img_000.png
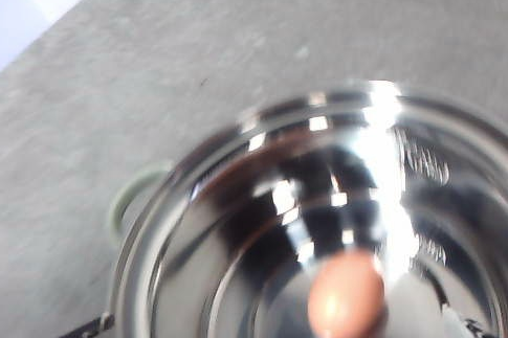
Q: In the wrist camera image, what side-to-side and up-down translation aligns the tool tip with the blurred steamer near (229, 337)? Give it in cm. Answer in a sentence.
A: Correction is 3.8 cm left and 11.1 cm down.
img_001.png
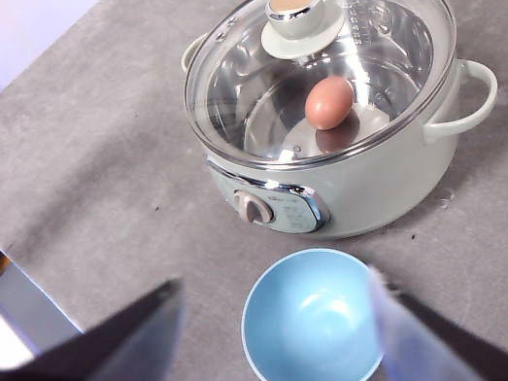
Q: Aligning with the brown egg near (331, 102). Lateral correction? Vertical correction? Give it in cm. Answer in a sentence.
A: Move 5.0 cm right and 1.0 cm up to align with the brown egg near (331, 102).
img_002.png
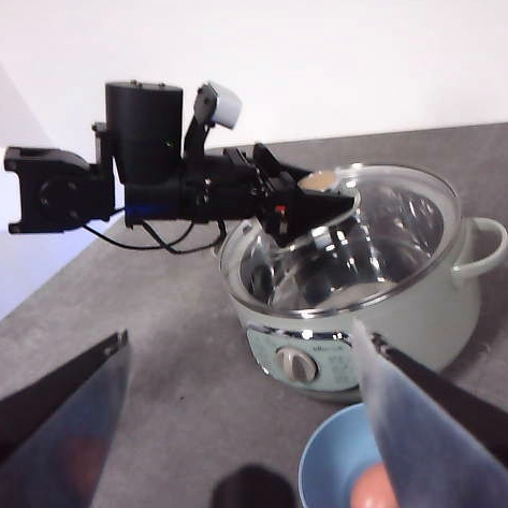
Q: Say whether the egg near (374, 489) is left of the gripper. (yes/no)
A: No
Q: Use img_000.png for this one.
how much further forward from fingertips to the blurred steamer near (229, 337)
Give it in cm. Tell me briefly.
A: Around 16.3 cm forward.
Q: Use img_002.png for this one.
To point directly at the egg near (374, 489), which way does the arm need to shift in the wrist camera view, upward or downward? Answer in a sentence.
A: It's down.
